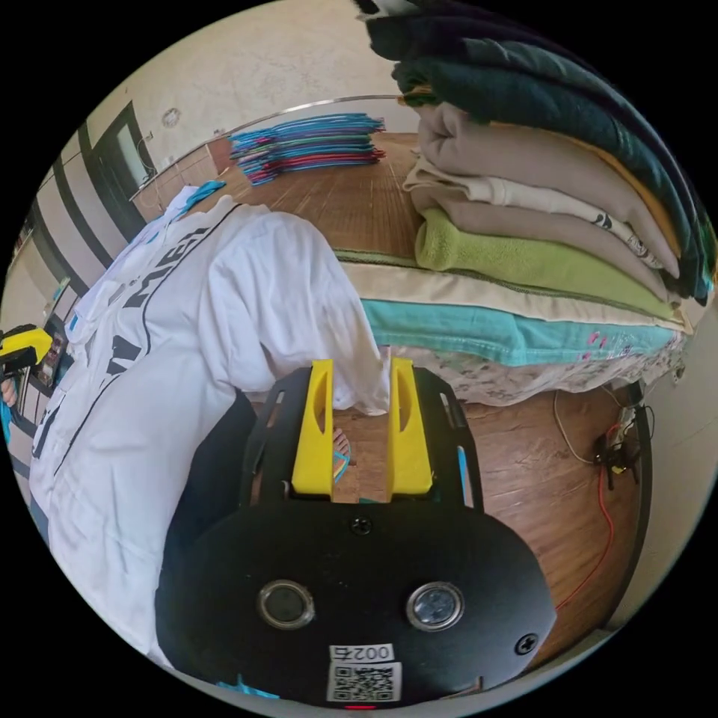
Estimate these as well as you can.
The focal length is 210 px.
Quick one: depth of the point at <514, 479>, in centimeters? The depth is 51.4 cm.
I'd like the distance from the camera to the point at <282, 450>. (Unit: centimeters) Maybe 6.8 cm.
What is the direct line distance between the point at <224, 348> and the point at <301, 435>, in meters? I get 0.159 m.
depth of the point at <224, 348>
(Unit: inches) Roughly 7.0 in from the viewpoint.
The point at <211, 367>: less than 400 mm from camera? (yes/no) Yes
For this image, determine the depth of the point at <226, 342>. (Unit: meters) Looks like 0.173 m.
